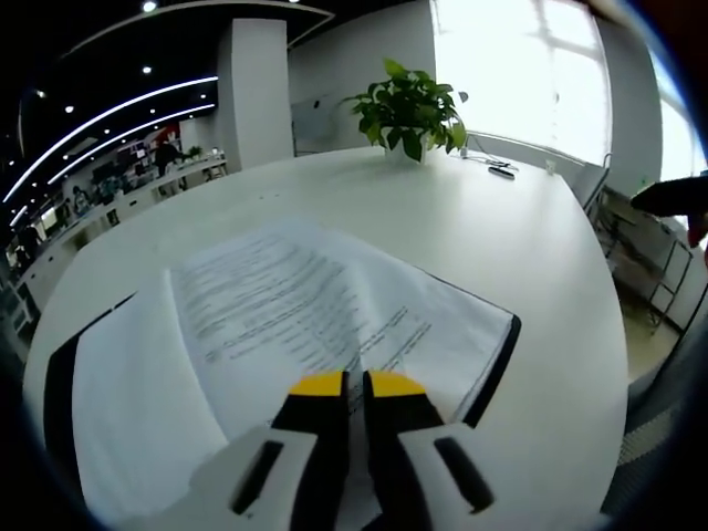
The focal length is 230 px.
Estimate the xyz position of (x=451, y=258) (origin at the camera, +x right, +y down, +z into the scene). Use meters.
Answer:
(0.101, -0.007, 0.232)

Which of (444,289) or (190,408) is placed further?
(444,289)

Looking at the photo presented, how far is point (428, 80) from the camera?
0.545m

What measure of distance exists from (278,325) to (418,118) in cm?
58.8

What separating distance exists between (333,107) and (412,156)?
8.958ft

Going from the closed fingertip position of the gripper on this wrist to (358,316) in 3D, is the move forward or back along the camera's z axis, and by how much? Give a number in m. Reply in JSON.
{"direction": "forward", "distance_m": 0.038}

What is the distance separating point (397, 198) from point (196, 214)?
0.429 meters

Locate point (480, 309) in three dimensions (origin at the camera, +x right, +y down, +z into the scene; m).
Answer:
(0.089, 0.032, 0.149)

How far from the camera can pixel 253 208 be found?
39.5cm

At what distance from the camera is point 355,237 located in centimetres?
27.6

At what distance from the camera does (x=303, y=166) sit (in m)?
0.758

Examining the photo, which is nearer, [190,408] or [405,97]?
[190,408]

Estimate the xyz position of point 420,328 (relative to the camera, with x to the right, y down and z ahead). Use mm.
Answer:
(41, 40, 142)

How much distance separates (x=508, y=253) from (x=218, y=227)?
42.8 centimetres

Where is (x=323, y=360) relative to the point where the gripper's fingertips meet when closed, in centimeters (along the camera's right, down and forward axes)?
(-2.3, -0.4, 1.0)

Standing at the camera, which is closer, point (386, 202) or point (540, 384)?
point (540, 384)

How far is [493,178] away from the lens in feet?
1.958

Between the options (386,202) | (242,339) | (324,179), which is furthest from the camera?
(324,179)

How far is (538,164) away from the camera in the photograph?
4.740 ft

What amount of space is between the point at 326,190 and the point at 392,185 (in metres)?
0.139

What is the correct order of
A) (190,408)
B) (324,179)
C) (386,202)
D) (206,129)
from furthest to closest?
(206,129) → (324,179) → (386,202) → (190,408)

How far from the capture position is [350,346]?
0.439 feet

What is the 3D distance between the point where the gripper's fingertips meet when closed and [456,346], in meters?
0.059

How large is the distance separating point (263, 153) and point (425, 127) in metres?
2.428

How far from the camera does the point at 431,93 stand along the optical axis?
55.0 centimetres

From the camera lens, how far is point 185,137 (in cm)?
425.3

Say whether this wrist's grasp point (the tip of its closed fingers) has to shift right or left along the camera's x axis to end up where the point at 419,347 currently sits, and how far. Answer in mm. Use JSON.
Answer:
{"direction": "right", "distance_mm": 34}
